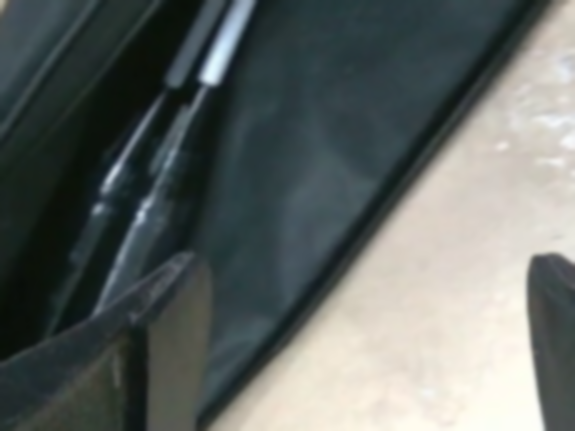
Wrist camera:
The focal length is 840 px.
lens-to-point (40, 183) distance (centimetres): 27
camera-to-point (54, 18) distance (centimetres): 23
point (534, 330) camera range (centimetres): 14
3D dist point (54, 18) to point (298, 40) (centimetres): 8
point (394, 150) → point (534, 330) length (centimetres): 12
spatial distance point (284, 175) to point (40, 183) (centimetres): 8
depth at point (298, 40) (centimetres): 28
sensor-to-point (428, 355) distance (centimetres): 25
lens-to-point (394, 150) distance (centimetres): 26
